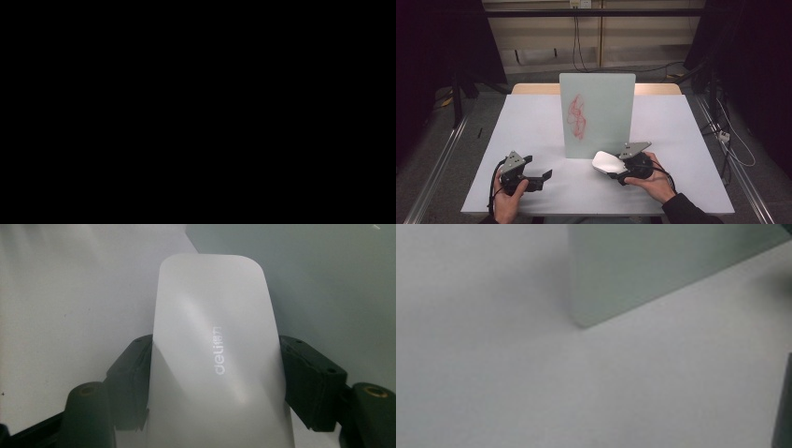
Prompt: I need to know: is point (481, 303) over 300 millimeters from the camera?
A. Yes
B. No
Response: B

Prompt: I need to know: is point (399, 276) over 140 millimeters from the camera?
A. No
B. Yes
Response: B

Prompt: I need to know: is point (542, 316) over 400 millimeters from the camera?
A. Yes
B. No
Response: B

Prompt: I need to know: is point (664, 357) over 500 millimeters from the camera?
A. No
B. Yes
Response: A

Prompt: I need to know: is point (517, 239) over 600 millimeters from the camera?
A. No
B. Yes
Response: A

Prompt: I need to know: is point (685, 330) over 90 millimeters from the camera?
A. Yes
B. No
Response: A

